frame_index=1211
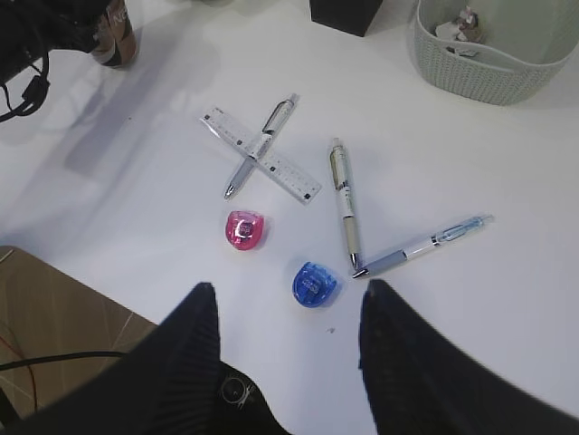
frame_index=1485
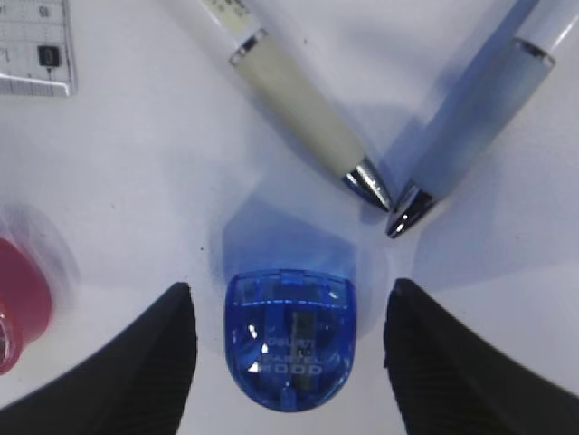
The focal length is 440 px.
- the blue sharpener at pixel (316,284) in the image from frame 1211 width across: 4.1 cm
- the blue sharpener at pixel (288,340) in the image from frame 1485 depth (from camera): 12.1 cm
